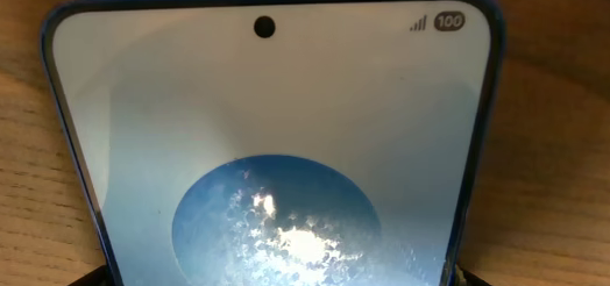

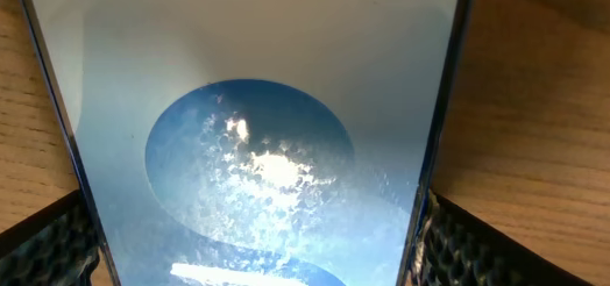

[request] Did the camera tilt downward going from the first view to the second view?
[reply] yes
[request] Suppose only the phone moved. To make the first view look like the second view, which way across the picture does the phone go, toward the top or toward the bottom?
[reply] toward the top
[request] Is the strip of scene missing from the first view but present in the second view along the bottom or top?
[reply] bottom
